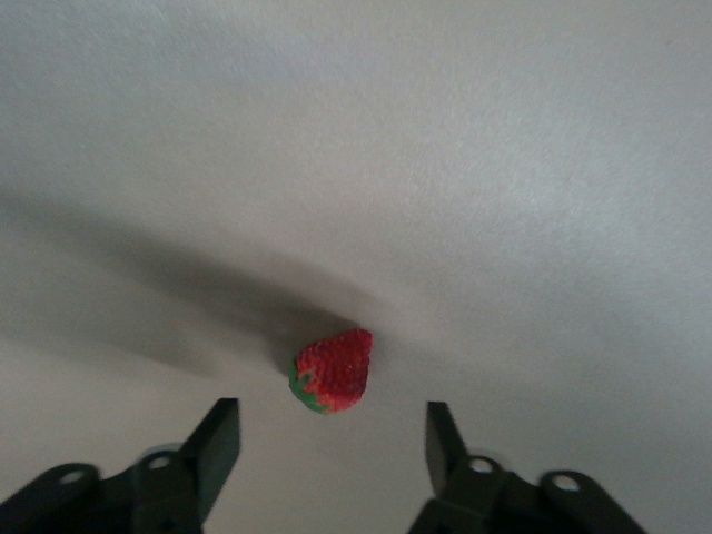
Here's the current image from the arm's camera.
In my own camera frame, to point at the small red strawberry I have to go up.
